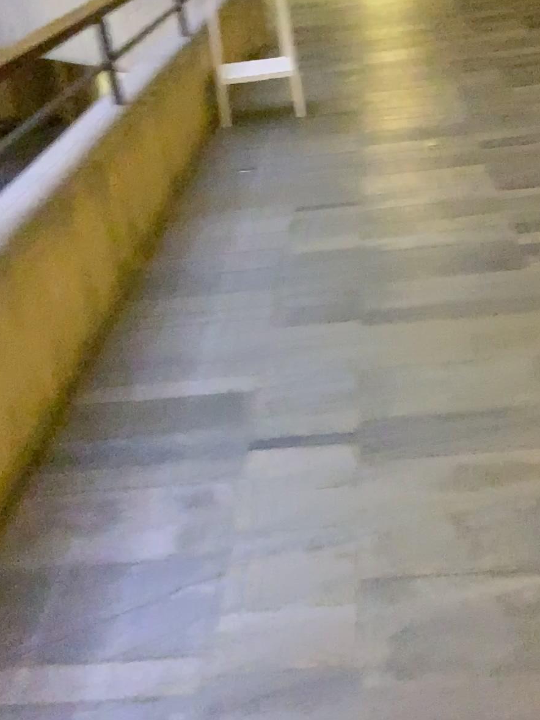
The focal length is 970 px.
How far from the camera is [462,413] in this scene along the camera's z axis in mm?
2624

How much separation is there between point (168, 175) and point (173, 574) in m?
2.69

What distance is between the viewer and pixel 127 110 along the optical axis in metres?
4.09

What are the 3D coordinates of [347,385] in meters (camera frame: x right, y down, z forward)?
(0.23, 0.08, 2.85)

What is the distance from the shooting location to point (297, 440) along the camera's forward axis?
2635 mm

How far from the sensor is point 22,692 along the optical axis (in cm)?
195

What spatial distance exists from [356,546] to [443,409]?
23.8 inches

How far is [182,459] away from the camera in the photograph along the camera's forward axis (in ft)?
8.64

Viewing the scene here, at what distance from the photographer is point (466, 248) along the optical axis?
3666 mm

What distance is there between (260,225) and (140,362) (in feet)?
4.11

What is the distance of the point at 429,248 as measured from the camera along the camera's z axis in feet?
12.2

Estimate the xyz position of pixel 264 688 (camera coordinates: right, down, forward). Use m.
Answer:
(-0.01, 0.62, 1.87)

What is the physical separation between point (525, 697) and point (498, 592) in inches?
11.2

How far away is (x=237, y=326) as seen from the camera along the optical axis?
3324mm

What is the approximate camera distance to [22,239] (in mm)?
2838

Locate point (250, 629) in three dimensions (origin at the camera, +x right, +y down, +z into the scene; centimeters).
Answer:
(-4, 55, 202)
